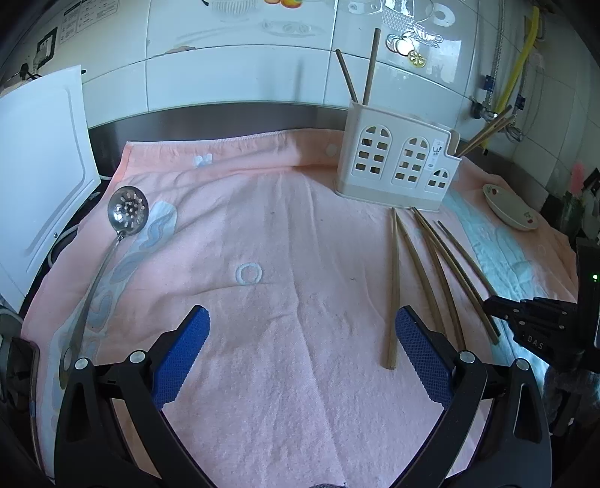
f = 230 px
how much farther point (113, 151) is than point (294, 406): 18 cm
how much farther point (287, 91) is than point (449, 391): 29 cm
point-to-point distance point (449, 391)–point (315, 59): 44 cm
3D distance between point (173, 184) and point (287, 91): 25 cm
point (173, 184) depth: 32 cm
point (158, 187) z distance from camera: 30 cm
